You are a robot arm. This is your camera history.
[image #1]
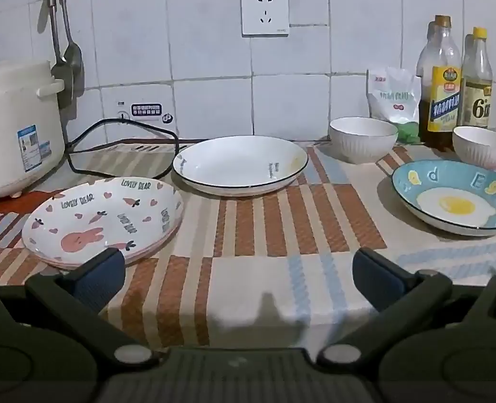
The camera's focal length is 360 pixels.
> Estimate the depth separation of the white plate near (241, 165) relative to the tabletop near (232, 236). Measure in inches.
Approximately 6.6 inches.
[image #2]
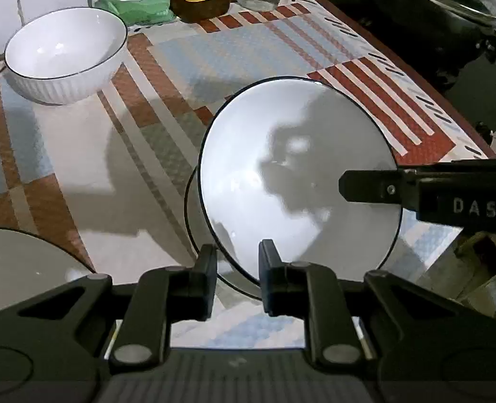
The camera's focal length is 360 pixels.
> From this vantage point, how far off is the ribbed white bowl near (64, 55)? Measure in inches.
Around 12.2 inches.
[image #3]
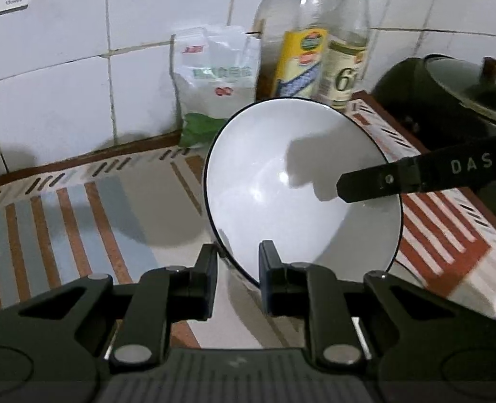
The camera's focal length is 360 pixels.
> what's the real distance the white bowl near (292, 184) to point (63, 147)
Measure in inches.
Around 12.5 inches.
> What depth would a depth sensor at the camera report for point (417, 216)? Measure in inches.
That's 17.4 inches.
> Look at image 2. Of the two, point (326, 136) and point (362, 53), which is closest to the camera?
I'd say point (326, 136).
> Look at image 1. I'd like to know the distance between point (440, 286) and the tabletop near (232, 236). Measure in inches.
Roughly 12.9 inches.
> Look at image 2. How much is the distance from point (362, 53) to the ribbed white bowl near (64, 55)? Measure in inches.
Close to 14.9 inches.
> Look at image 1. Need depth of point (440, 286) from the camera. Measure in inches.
I'd say 3.4 inches.
